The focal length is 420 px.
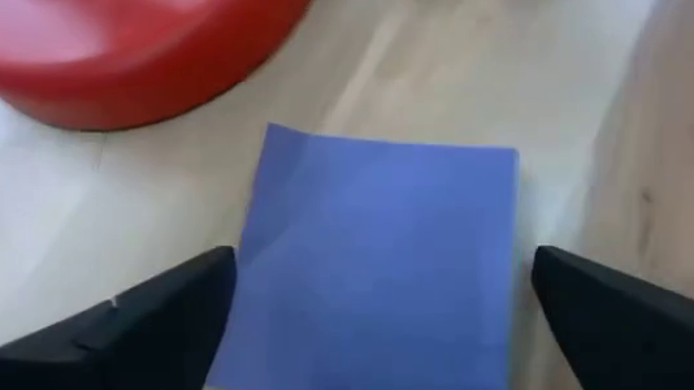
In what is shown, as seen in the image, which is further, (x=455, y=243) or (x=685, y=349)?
(x=455, y=243)

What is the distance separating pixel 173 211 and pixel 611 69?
0.476 ft

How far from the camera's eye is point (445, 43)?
141mm

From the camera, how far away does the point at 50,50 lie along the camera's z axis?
5.15 inches

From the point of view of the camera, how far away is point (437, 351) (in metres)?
0.109

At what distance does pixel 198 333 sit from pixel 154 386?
0.051 ft

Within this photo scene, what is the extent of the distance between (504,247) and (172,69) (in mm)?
112

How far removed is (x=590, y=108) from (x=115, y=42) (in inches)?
5.75

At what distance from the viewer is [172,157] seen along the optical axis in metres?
0.141

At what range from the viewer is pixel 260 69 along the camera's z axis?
14.7cm

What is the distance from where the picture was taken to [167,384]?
0.075m

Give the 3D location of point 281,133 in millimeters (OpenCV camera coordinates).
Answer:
(-21, -20, 137)

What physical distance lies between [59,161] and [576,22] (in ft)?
0.596

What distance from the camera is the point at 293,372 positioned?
114 millimetres

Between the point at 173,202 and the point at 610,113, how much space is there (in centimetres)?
13.8

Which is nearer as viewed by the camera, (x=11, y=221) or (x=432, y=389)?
(x=432, y=389)

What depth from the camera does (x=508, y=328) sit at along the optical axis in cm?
10.8

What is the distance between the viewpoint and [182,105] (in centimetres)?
14.2

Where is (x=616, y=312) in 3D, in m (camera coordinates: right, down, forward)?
(0.051, 0.022, 0.078)

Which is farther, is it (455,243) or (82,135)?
(82,135)

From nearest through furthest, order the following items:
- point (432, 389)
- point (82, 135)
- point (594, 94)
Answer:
point (432, 389) → point (594, 94) → point (82, 135)

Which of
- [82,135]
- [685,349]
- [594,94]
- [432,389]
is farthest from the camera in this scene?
[82,135]

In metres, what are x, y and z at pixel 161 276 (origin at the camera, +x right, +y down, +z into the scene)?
(-0.037, 0.016, 0.085)
